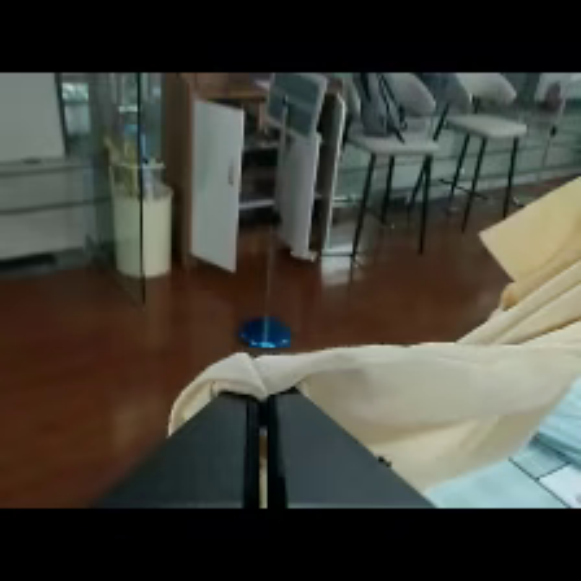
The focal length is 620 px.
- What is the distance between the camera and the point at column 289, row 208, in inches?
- Approximately 128.8 inches.
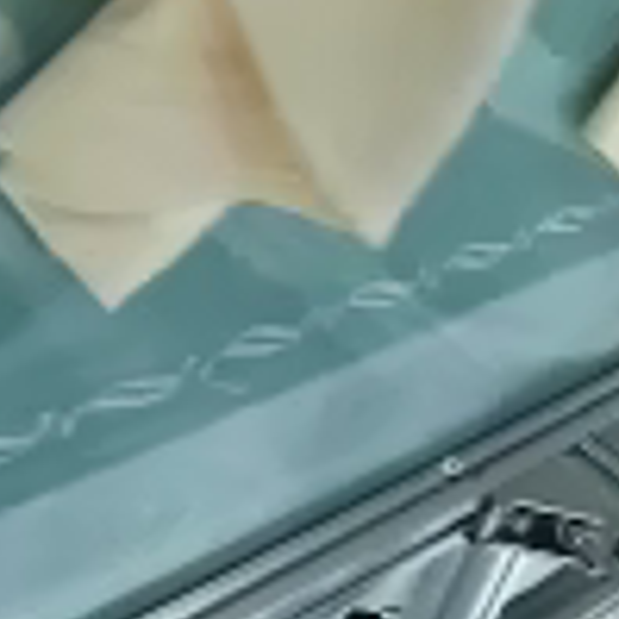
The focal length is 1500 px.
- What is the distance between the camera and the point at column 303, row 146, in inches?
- Approximately 10.1 inches.
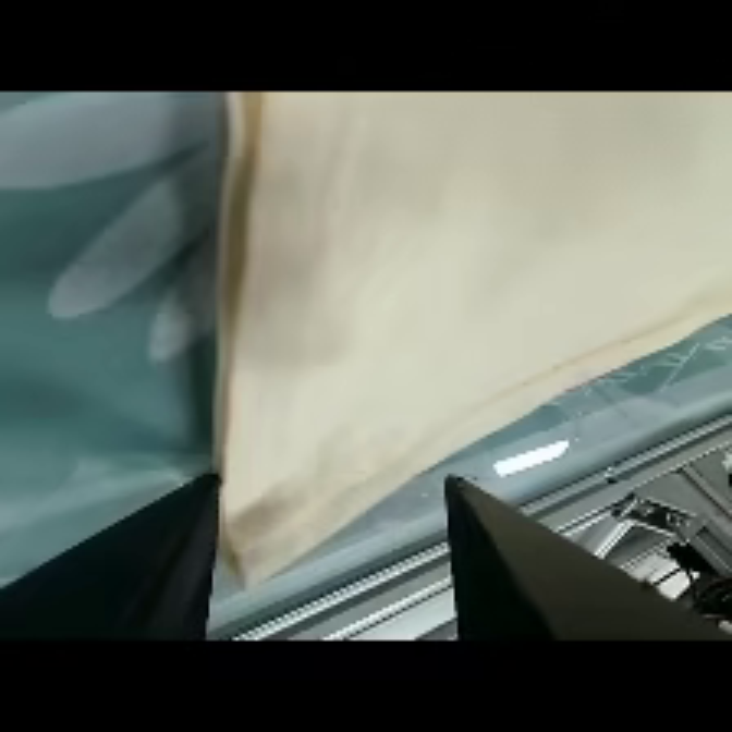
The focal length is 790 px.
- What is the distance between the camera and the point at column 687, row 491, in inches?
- Approximately 14.4 inches.
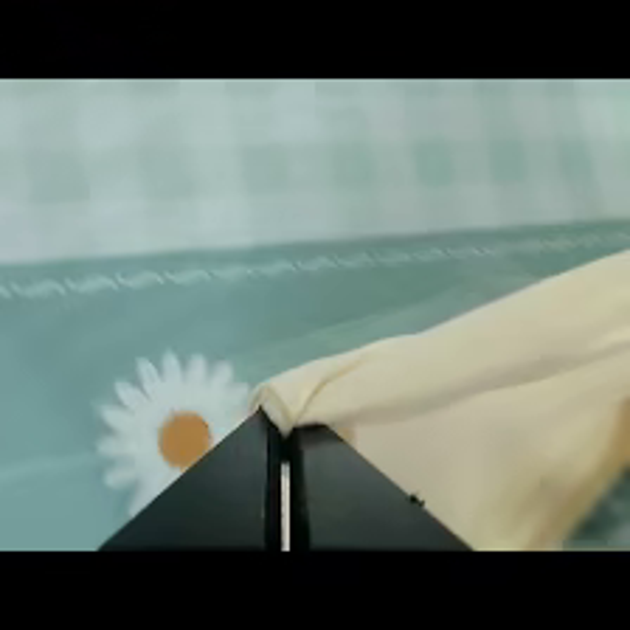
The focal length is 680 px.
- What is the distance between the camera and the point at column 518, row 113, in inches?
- Approximately 24.4 inches.
